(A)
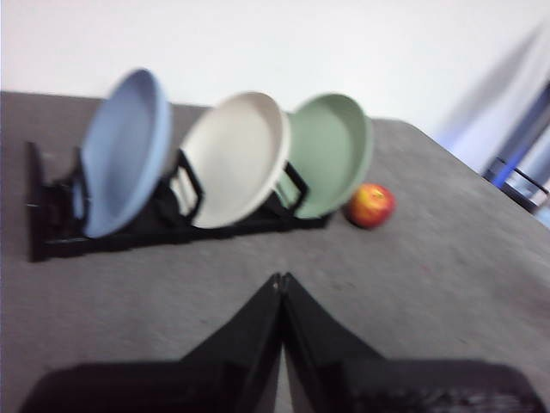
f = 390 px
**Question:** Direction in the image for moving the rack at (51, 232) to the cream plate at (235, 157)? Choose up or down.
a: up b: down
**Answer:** a: up

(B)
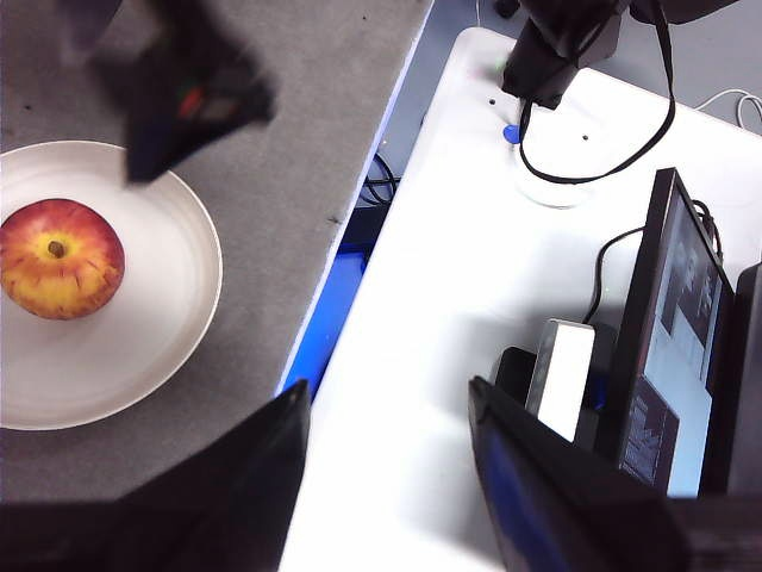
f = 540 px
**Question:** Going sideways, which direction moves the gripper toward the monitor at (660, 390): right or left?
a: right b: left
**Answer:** a: right

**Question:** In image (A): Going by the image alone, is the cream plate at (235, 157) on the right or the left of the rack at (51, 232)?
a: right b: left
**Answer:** a: right

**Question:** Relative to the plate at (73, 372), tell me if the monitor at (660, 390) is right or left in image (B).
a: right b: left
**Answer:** a: right

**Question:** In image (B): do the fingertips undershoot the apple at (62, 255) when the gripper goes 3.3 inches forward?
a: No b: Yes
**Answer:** b: Yes

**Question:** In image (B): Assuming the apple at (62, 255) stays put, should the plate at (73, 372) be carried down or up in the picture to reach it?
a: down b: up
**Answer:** b: up

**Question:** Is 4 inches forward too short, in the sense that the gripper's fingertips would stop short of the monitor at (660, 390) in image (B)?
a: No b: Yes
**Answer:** b: Yes

